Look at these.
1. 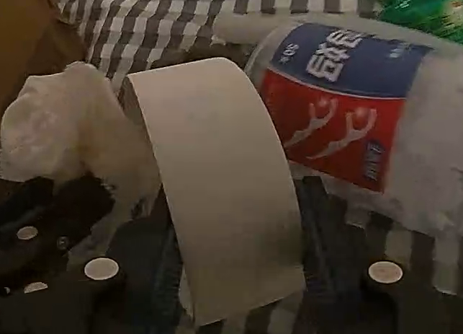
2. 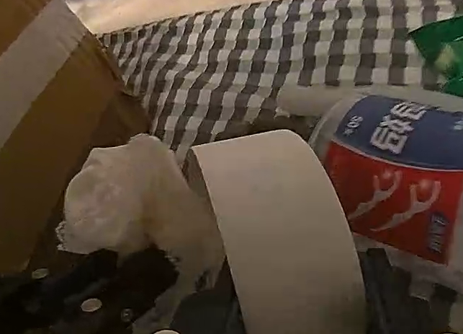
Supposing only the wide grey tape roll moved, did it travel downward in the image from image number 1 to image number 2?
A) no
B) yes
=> B) yes
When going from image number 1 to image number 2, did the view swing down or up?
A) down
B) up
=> B) up
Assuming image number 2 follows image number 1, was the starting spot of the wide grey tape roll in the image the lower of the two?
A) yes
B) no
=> B) no
